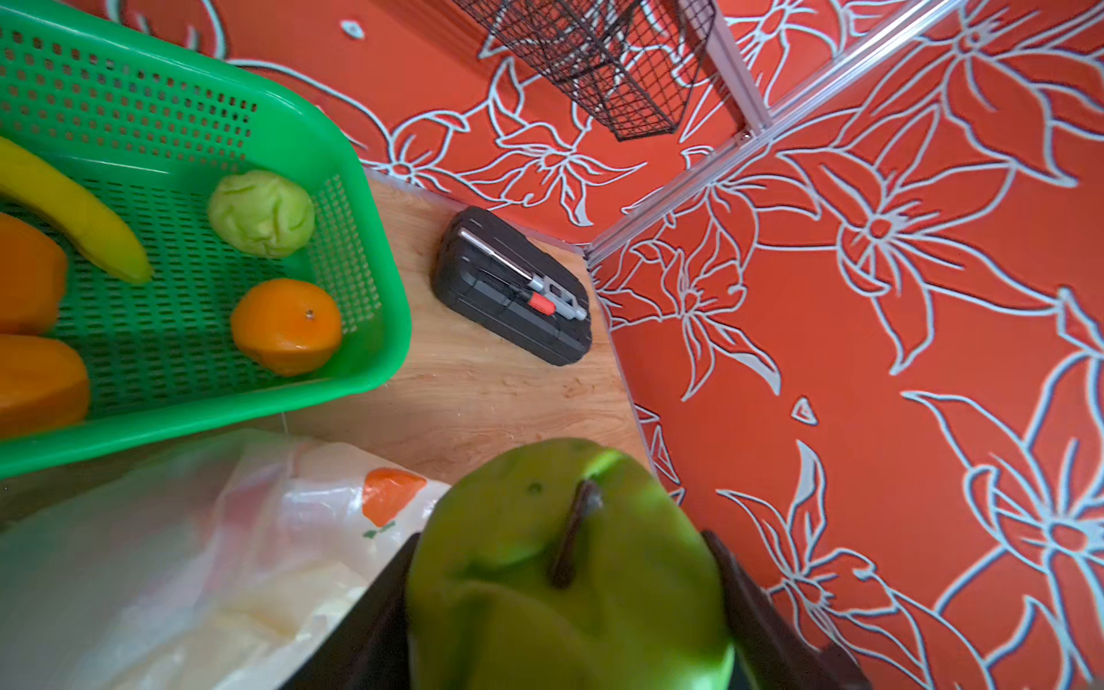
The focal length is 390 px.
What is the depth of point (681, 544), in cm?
7.8
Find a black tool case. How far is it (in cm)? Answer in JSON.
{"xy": [513, 286], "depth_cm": 49.7}
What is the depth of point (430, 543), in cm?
7.9
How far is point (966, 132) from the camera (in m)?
0.52
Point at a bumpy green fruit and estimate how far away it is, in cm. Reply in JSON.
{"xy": [567, 567], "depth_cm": 7.0}
